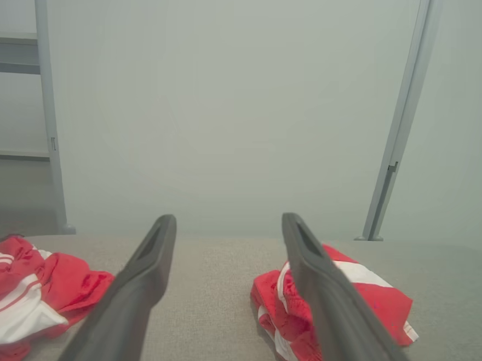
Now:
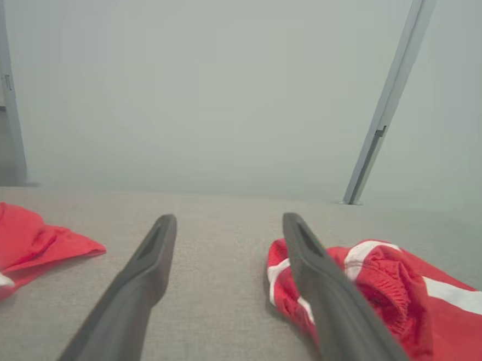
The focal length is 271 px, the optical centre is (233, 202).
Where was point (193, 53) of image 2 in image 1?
[212, 110]
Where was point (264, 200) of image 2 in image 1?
[281, 240]
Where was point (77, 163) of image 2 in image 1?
[110, 210]
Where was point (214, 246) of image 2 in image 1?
[235, 286]
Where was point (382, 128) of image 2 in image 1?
[393, 164]
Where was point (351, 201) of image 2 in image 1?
[370, 237]
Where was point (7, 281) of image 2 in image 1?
[63, 320]
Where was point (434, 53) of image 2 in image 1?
[437, 92]
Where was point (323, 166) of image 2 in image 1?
[339, 203]
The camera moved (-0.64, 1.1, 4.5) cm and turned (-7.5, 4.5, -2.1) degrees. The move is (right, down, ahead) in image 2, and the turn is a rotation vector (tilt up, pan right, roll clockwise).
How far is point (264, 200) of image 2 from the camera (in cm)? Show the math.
Same point in image 1: (281, 240)
Lens distortion: small
Corrected for the turn = (281, 240) rotated by (7.5, -4.5, 2.1) degrees = (258, 205)
Parallax in x = 258 - 264 = -6 px, too small to triangulate
Depth ≈ 50.4 cm
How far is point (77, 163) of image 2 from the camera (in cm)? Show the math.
Same point in image 1: (110, 210)
Lens distortion: small
Corrected for the turn = (110, 210) rotated by (7.5, -4.5, 2.1) degrees = (83, 169)
Parallax in x = 83 - 77 = 6 px, too small to triangulate
Depth ≈ 71.6 cm
